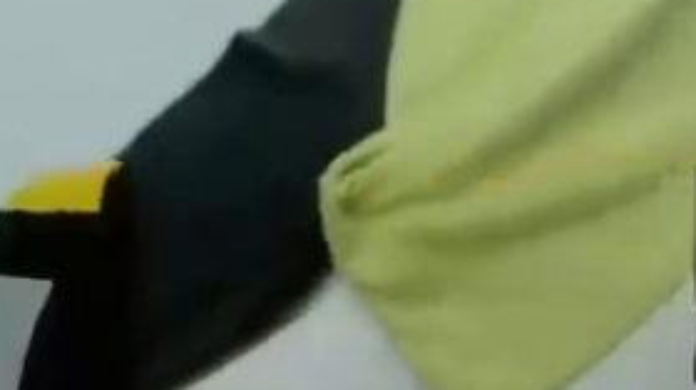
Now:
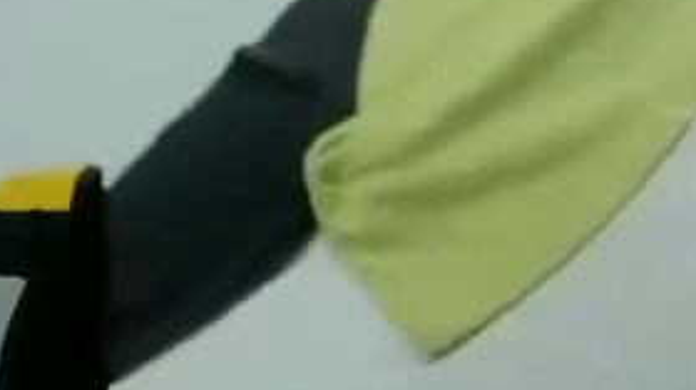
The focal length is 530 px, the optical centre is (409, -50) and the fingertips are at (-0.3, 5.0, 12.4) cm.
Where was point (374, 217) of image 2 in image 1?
[409, 256]
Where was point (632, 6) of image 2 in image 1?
out of view
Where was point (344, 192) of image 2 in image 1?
[371, 223]
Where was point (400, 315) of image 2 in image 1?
[438, 385]
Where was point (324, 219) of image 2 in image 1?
[343, 261]
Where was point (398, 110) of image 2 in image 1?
[440, 118]
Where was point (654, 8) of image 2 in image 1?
out of view
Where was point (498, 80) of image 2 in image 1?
[563, 87]
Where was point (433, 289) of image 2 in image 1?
[480, 354]
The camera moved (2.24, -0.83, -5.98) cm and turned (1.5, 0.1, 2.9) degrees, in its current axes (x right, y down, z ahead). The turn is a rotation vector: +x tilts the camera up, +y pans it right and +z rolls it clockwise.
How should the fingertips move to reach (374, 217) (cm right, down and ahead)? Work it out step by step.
Same point in image 1: (409, 256)
Lens distortion: too large to triangulate
Depth ≈ 23.3 cm
Right of the camera ≈ -1.7 cm
Down from the camera ≈ 13.0 cm
Offset = (right, down, depth) - fingertips = (-1.7, 13.0, 23.3) - (-0.3, 5.0, 12.4) = (-1.4, 8.0, 10.9) cm
Between the fingers? no
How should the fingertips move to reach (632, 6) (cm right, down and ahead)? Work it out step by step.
Same point in image 1: out of view, so can't triangulate
Depth ≈ 31.5 cm
Right of the camera ≈ 14.2 cm
Down from the camera ≈ 3.6 cm
Offset = (right, down, depth) - fingertips = (14.2, 3.6, 31.5) - (-0.3, 5.0, 12.4) = (14.5, -1.4, 19.1) cm
Between the fingers? no
